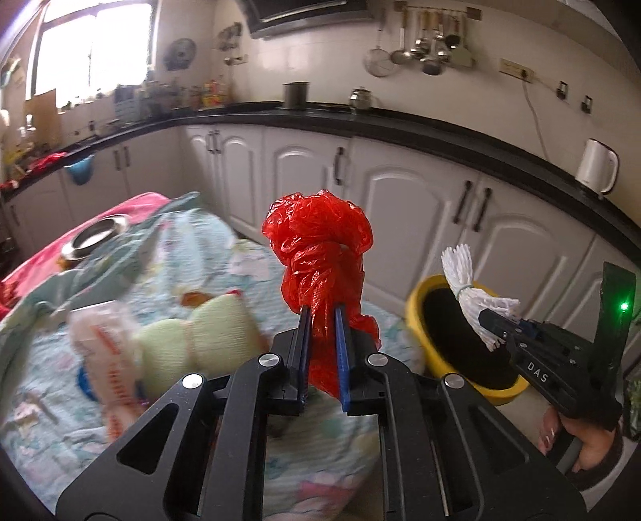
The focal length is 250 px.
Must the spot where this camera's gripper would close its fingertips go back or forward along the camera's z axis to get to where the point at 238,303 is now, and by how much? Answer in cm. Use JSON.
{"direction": "forward", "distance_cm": 9.0}

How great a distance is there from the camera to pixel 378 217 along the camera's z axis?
0.759m

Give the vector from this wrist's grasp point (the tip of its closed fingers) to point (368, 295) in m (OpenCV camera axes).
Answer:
(0.189, 0.119, 0.812)

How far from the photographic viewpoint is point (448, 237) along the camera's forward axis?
0.643m

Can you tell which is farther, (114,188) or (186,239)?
(114,188)

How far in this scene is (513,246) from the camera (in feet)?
1.710

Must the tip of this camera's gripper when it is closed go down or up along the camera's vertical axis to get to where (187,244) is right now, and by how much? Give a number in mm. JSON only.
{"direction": "up", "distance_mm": 55}

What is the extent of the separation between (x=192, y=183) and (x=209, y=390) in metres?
1.639

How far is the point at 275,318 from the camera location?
29.2 centimetres

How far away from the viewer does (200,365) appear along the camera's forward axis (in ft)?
0.570

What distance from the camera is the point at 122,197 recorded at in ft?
3.574

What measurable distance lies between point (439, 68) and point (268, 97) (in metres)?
1.125

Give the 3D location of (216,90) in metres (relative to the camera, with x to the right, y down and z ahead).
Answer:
(-0.759, -1.214, 1.407)

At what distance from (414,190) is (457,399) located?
0.672 meters

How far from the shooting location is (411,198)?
66.2 centimetres

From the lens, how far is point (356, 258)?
14.1 cm

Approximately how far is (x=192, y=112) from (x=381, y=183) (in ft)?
4.478

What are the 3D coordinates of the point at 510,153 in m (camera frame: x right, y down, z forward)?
(0.833, -0.446, 0.767)

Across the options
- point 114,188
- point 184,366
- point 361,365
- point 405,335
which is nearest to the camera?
point 361,365

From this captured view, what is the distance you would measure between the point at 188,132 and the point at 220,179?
41.9cm

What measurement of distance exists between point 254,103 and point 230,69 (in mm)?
856

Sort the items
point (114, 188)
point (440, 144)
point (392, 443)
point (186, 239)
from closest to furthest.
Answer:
point (392, 443) → point (186, 239) → point (440, 144) → point (114, 188)

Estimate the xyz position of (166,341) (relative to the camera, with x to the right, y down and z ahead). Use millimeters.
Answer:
(-136, 76, 180)

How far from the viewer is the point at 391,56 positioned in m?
0.865

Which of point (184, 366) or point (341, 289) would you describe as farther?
point (184, 366)

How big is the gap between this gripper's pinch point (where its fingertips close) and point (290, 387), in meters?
0.061

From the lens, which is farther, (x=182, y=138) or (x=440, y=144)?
(x=182, y=138)
